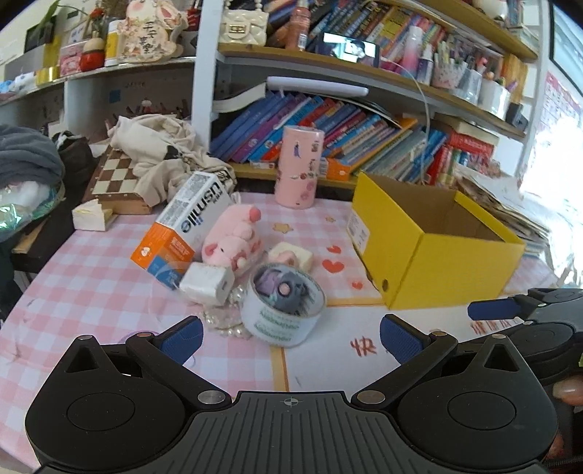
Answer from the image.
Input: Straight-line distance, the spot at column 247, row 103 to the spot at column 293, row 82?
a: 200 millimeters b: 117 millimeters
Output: b: 117 millimeters
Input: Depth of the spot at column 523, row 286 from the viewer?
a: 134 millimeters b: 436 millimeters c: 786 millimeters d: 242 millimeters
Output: b: 436 millimeters
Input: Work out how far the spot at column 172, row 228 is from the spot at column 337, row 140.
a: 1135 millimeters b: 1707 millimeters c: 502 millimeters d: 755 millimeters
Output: c: 502 millimeters
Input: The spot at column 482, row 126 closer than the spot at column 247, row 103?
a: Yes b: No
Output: b: No
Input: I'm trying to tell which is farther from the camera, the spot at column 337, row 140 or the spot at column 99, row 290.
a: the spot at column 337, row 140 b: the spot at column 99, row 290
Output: a: the spot at column 337, row 140
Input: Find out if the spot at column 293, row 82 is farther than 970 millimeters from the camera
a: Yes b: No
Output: b: No
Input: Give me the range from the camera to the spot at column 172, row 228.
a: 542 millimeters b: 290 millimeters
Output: b: 290 millimeters
